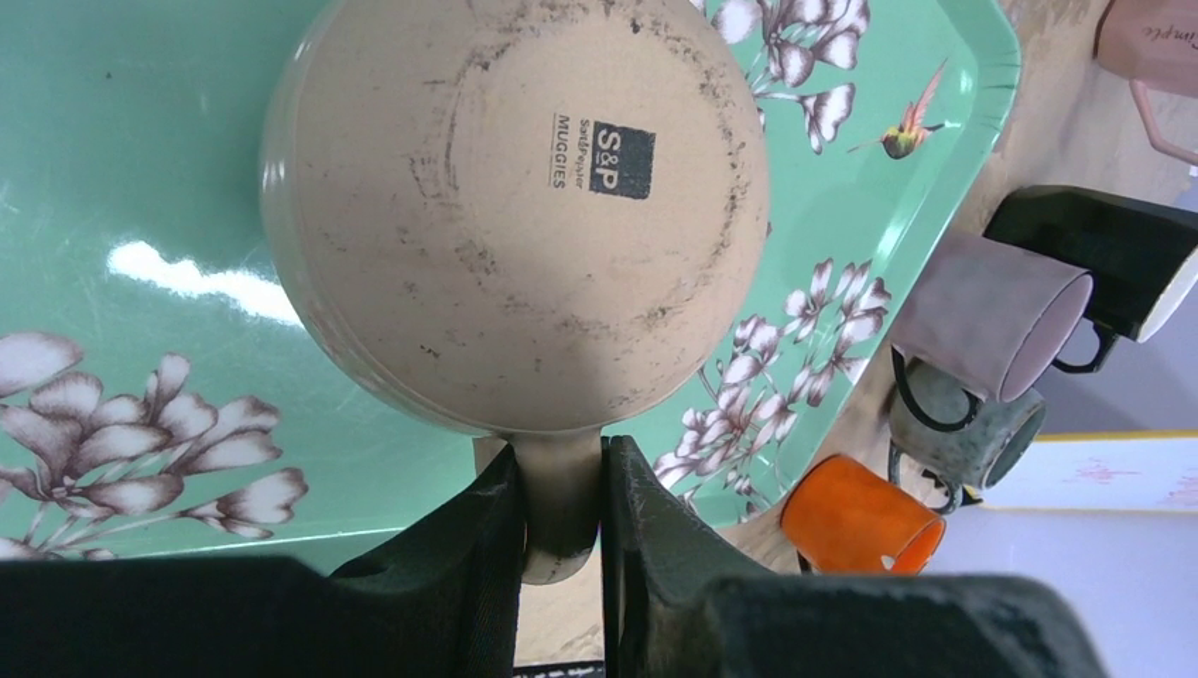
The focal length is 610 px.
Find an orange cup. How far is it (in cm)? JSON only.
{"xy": [859, 526], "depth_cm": 42.4}
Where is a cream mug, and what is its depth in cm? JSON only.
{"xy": [517, 173], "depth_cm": 9.5}
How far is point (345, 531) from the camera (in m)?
0.224
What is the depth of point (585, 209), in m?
0.100
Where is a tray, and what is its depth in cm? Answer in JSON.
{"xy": [192, 441], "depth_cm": 17.5}
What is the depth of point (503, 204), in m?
0.095
